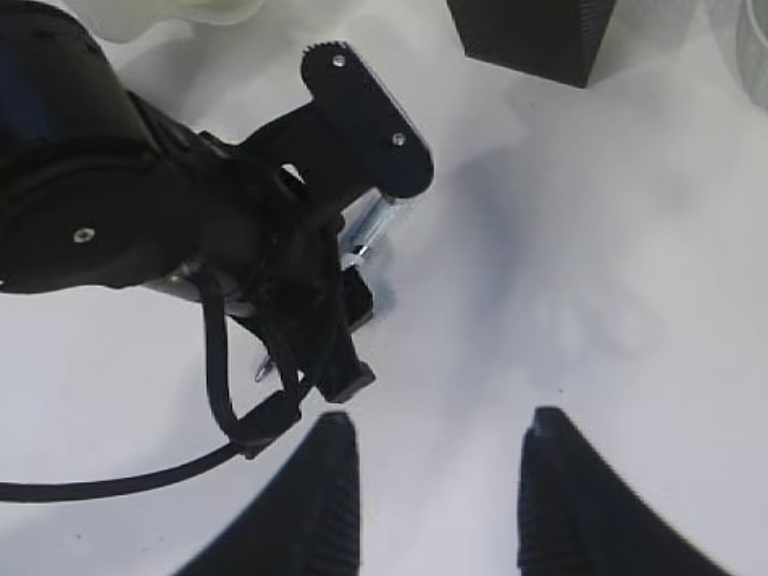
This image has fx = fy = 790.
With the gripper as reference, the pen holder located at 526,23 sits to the right.
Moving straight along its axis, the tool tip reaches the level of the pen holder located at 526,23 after 295mm.
